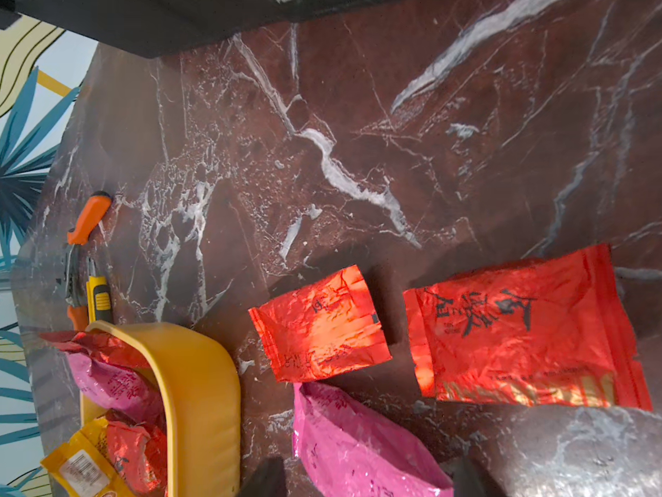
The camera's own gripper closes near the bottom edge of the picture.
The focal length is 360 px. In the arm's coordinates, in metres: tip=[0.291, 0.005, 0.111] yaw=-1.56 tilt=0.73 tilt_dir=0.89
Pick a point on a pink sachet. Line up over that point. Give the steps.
Pink sachet: at (374, 472)
Spot straight below the gripper: (463, 395)
Error right in the picture ≈ -0.040 m
Error up in the picture ≈ -0.042 m
Picture right, in the arm's axes = (cos(yaw), sin(yaw)) = (cos(-1.56), sin(-1.56)) = (0.011, -1.000)
Picture up, in the arm's axes = (-sin(yaw), cos(yaw)) = (1.000, 0.011)
Move = error right * picture right + error up * picture up = -0.040 * (0.011, -1.000) + (-0.042) * (1.000, 0.011) = (-0.042, 0.040) m
New position = tip + move = (0.291, 0.005) + (-0.042, 0.040) = (0.249, 0.045) m
Length of the move = sqrt((-0.042)^2 + 0.040^2) = 0.058 m
Lined up already (within 0.02 m)? 0.058 >= 0.02, so no
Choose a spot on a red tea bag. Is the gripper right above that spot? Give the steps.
Red tea bag: at (518, 332)
Spot straight below the gripper: (463, 395)
Error right in the picture ≈ 0.023 m
Error up in the picture ≈ 0.029 m
Picture right, in the arm's axes = (cos(yaw), sin(yaw)) = (cos(-1.56), sin(-1.56)) = (0.011, -1.000)
Picture up, in the arm's axes = (-sin(yaw), cos(yaw)) = (1.000, 0.011)
Move = error right * picture right + error up * picture up = 0.023 * (0.011, -1.000) + 0.029 * (1.000, 0.011) = (0.029, -0.023) m
New position = tip + move = (0.291, 0.005) + (0.029, -0.023) = (0.320, -0.018) m
Length of the move = sqrt(0.029^2 + (-0.023)^2) = 0.037 m
Lined up (within 0.02 m)? 0.037 >= 0.02, so no
